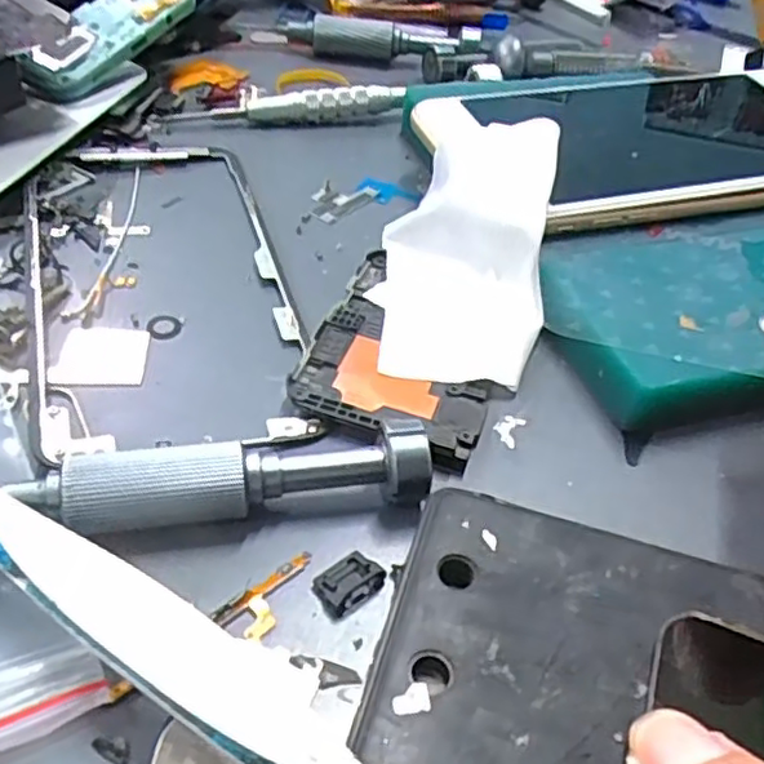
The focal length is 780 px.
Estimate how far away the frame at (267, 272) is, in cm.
21.7
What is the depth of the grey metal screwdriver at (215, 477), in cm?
16.1
